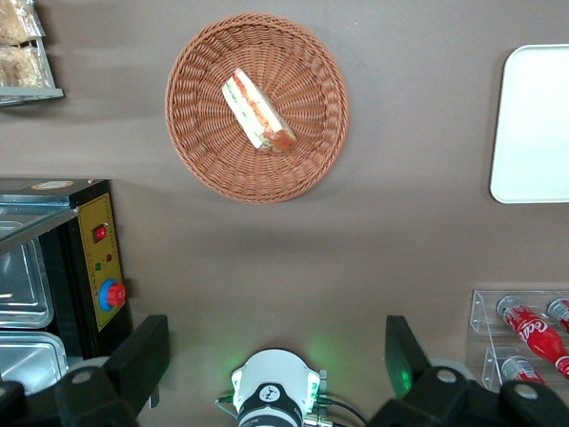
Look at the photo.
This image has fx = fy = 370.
**Question:** Should the TCP slide left or right to align with the sandwich at (258, 112)?
**Answer:** Left

**Question:** Vertically, in the tool's frame, how far is it from the tool tip's line to the sandwich at (258, 112)? Roughly is fine. Spell it out.
**Answer:** One hundred nineteen millimetres up

**Question:** If the gripper moves 190 millimetres in the direction it points, is it still short of the sandwich at (258, 112), or not? Return a boolean.
**Answer:** True

